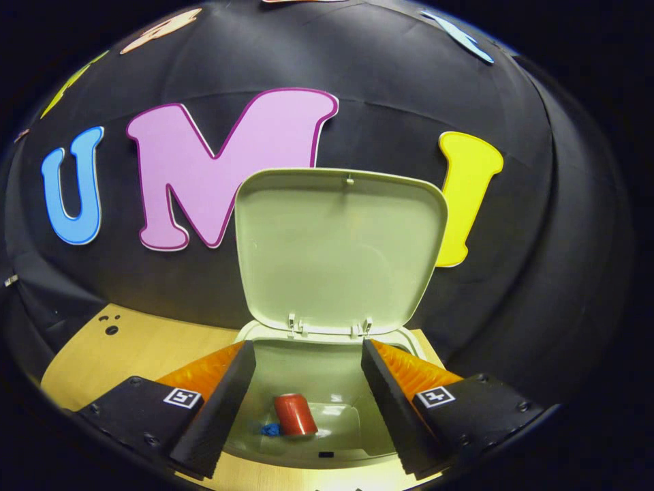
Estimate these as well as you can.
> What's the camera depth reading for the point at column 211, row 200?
roughly 29.5 cm
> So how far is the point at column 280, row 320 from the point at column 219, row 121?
roughly 30.7 cm
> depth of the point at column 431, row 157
roughly 29.5 cm
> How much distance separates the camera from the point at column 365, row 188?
roughly 17.1 cm
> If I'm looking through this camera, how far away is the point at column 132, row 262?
roughly 33.7 cm
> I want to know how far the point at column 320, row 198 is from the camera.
roughly 17.3 cm
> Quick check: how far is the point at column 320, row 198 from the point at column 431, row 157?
roughly 24.2 cm
